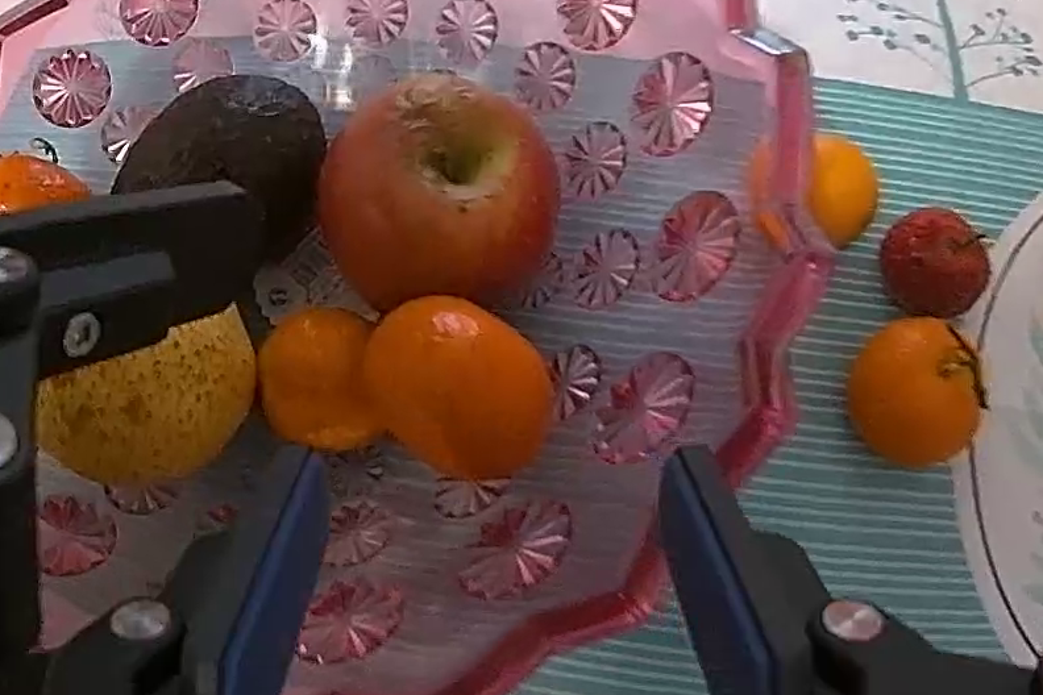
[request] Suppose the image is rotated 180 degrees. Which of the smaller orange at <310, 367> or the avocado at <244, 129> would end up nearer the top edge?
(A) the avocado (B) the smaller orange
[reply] (B)
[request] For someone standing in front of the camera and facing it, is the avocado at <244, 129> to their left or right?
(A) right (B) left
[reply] (A)
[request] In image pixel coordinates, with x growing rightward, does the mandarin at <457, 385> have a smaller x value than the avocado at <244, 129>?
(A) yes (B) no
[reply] (B)
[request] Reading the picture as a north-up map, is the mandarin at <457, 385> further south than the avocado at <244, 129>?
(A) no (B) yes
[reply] (B)
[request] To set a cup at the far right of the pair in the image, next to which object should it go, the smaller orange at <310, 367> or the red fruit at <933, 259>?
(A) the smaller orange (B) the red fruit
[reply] (B)
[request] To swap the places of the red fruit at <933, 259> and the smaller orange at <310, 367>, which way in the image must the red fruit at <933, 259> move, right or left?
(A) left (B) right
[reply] (A)
